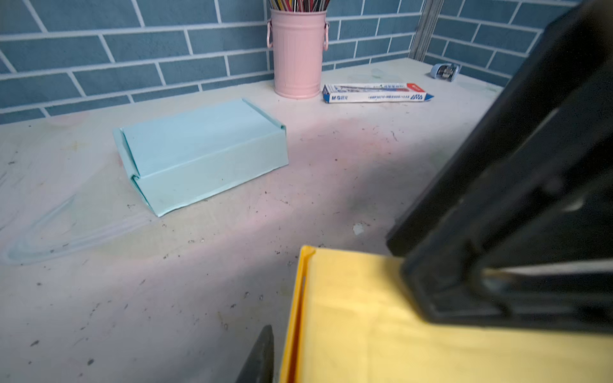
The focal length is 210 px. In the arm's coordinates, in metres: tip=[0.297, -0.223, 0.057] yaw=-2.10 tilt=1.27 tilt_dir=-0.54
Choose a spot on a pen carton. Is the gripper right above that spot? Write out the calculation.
Pen carton: pixel (390, 92)
Where the gripper would land: (296, 333)
Error right in the picture: about 0.176 m
Error up in the picture: about 0.392 m
Picture right, in the arm's axes = (cos(yaw), sin(yaw)) = (cos(-2.10), sin(-2.10)) = (-0.505, -0.863)
Picture up, in the arm's axes = (-sin(yaw), cos(yaw)) = (0.863, -0.505)
Move = error right * picture right + error up * picture up = 0.176 * (-0.505, -0.863) + 0.392 * (0.863, -0.505) = (0.249, -0.350) m
Target = tip + move = (0.297, -0.223) + (0.249, -0.350) = (0.546, -0.573) m
Length of the move = sqrt(0.249^2 + (-0.350)^2) = 0.430 m
Lined up (within 0.02 m)? 0.430 >= 0.02, so no
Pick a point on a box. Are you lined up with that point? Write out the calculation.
Box: pixel (194, 153)
Where the gripper would land: (296, 333)
Error right in the picture: about -0.097 m
Error up in the picture: about 0.150 m
Picture right, in the arm's axes = (cos(yaw), sin(yaw)) = (cos(-2.10), sin(-2.10)) = (-0.505, -0.863)
Picture up, in the arm's axes = (-sin(yaw), cos(yaw)) = (0.863, -0.505)
Move = error right * picture right + error up * picture up = -0.097 * (-0.505, -0.863) + 0.150 * (0.863, -0.505) = (0.178, 0.008) m
Target = tip + move = (0.297, -0.223) + (0.178, 0.008) = (0.475, -0.215) m
Length of the move = sqrt(0.178^2 + 0.008^2) = 0.178 m
Lined up (within 0.02 m)? 0.178 >= 0.02, so no
